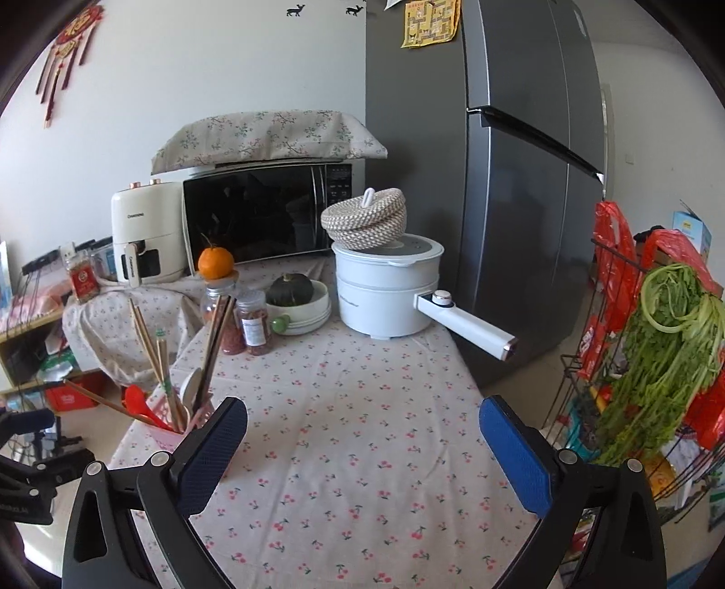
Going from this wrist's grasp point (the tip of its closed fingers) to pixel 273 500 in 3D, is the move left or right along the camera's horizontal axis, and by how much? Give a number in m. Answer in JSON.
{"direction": "left", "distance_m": 0.108}

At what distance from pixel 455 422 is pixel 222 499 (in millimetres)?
338

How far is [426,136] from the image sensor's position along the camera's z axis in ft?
2.038

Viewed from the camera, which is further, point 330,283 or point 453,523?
point 330,283

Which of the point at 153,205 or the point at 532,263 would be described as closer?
the point at 153,205

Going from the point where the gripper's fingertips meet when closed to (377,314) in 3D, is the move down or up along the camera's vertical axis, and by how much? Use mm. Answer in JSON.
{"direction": "up", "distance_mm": 45}

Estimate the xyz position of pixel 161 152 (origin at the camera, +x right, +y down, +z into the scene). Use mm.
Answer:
(-446, -364, 408)

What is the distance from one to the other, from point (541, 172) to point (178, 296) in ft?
3.347

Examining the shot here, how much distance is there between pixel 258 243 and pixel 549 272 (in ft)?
2.880

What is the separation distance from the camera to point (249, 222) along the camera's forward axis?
2.071ft

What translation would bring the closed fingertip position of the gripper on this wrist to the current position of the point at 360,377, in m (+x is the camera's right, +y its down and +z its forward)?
(-0.009, 0.065, 0.348)

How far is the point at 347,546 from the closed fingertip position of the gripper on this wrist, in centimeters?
22.0

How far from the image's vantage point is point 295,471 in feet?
1.007

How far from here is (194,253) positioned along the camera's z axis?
593 millimetres

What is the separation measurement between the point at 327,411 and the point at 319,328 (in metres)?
0.246

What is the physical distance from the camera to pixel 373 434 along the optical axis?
0.367 meters

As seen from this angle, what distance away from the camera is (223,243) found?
2.036ft

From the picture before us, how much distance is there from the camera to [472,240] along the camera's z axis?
0.589 m

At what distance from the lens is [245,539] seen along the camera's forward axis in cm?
21.3

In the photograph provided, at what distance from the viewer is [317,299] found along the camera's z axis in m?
0.607

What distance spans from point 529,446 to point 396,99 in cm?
95.5

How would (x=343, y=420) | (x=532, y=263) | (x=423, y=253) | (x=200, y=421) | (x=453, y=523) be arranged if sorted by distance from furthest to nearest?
(x=532, y=263)
(x=423, y=253)
(x=343, y=420)
(x=200, y=421)
(x=453, y=523)

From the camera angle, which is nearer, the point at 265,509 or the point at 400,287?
the point at 265,509

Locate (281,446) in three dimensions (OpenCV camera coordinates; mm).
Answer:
(-113, 175, 341)

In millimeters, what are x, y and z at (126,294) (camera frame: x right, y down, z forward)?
(-661, -67, 565)

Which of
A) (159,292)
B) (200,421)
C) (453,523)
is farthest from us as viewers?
(159,292)

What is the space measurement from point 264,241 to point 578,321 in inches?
62.28
